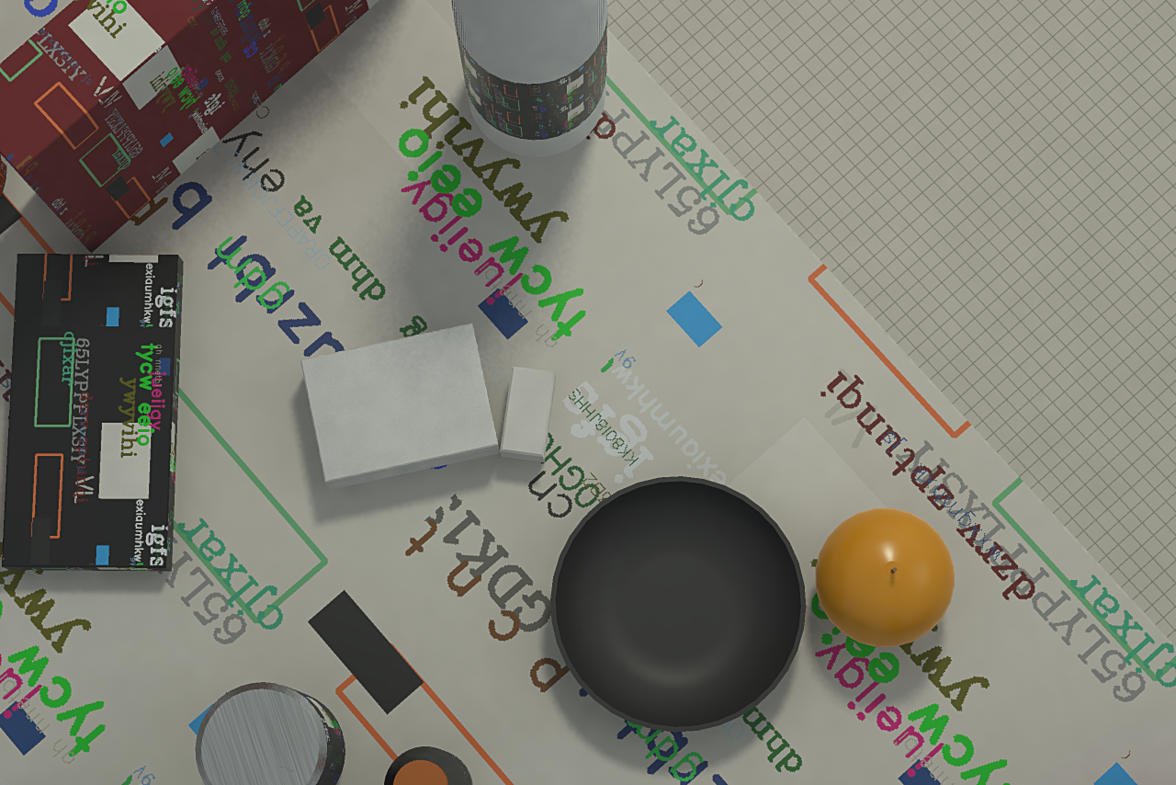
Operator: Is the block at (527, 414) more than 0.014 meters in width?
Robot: yes
